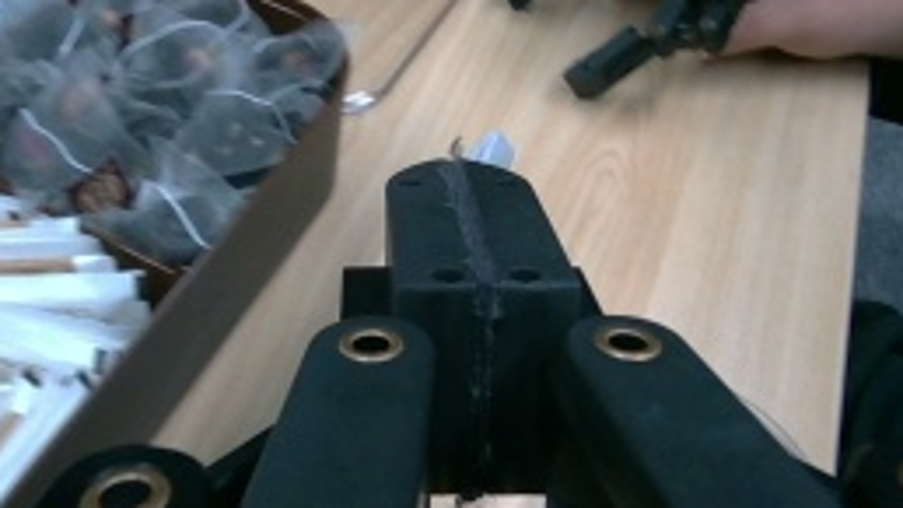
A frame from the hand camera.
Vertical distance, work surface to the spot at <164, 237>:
0.06 metres
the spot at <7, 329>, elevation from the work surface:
0.05 metres
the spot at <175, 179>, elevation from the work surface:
0.06 metres
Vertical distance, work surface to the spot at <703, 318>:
0.00 metres
